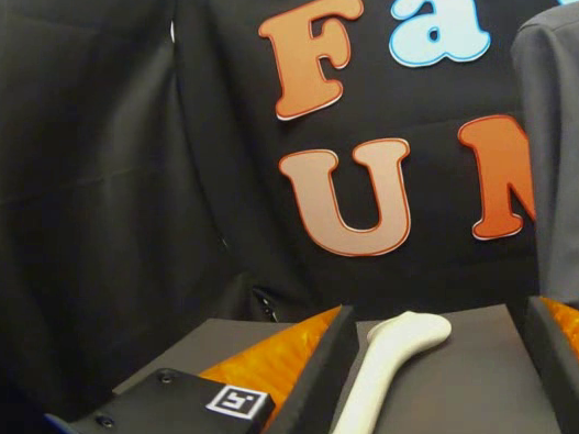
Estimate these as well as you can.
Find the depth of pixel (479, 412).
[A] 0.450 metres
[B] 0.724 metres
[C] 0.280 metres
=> [C]
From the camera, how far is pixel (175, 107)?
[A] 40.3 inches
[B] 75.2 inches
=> [A]
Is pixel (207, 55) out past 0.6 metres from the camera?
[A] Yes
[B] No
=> [A]
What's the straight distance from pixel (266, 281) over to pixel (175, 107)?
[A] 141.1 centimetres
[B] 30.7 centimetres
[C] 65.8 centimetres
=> [C]
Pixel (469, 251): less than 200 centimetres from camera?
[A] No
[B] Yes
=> [B]
